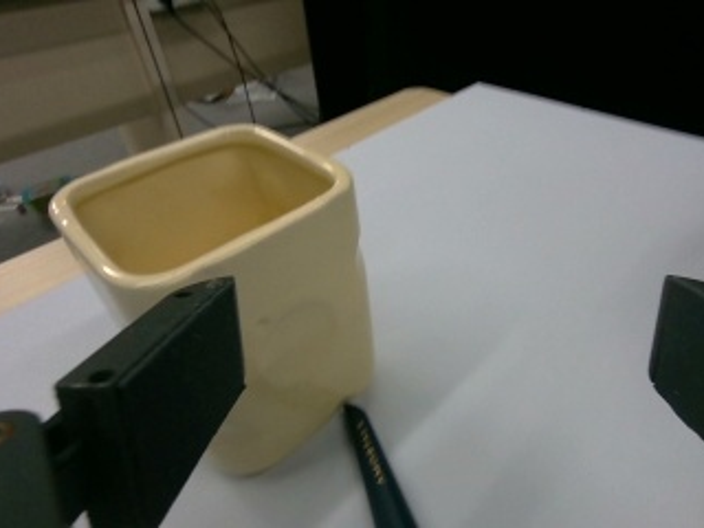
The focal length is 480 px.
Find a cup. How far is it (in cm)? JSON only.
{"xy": [225, 203], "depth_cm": 20.7}
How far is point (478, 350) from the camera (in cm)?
24.3
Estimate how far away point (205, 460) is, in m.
0.200
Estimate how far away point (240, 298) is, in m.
0.139
